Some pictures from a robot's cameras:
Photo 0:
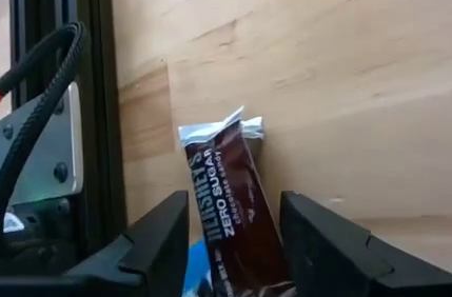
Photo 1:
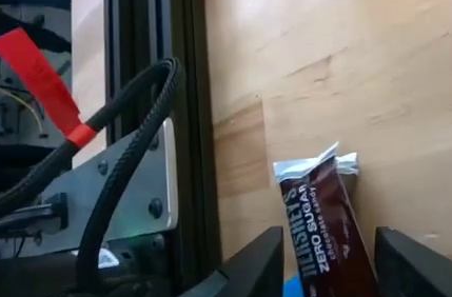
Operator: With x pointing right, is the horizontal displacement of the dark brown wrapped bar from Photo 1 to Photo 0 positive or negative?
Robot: negative
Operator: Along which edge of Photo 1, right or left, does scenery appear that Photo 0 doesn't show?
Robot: left
